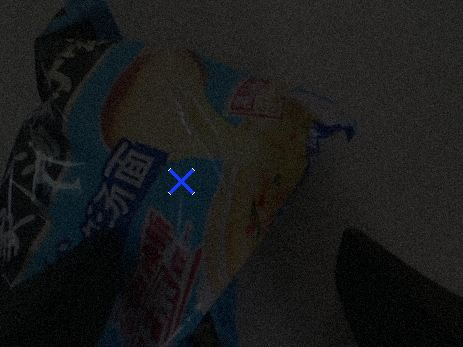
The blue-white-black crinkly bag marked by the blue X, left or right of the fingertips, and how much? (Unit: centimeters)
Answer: 1.5 centimeters left
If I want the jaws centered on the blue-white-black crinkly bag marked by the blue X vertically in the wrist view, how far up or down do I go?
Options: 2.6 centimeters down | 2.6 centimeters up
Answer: 2.6 centimeters up
